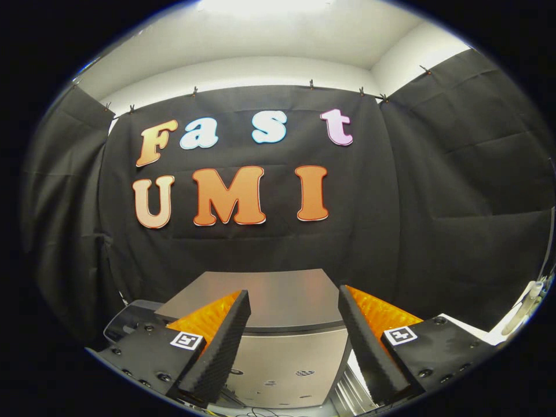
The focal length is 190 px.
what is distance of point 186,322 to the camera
about 84 mm

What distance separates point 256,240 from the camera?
about 931 mm

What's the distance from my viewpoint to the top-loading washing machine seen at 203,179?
not in the image

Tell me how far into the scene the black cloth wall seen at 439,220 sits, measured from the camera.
about 759 mm

